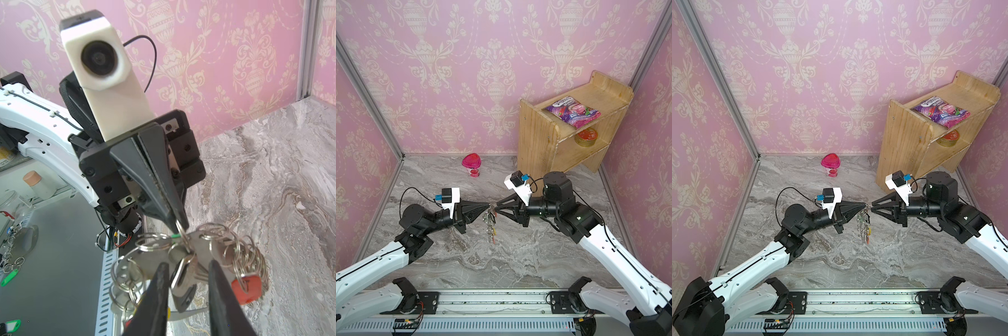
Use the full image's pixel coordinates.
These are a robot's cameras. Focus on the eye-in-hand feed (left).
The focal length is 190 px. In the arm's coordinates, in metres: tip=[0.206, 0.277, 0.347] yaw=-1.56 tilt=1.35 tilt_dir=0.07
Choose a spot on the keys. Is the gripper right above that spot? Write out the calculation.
Keys: pixel (183, 278)
Where the gripper would land: (192, 282)
Error right in the picture ≈ -0.005 m
Error up in the picture ≈ 0.001 m
Picture right, in the arm's axes = (cos(yaw), sin(yaw)) = (cos(-1.56), sin(-1.56)) = (0.011, -1.000)
Picture up, in the arm's axes = (-sin(yaw), cos(yaw)) = (1.000, 0.011)
Move = error right · picture right + error up · picture up = -0.005 · (0.011, -1.000) + 0.001 · (1.000, 0.011) = (0.001, 0.005) m
New position = tip + move = (0.206, 0.277) + (0.001, 0.005) = (0.207, 0.282) m
Distance to move = √(0.001² + 0.005²) = 0.005 m
Lined up (within 0.02 m)? 0.005 < 0.02, so yes
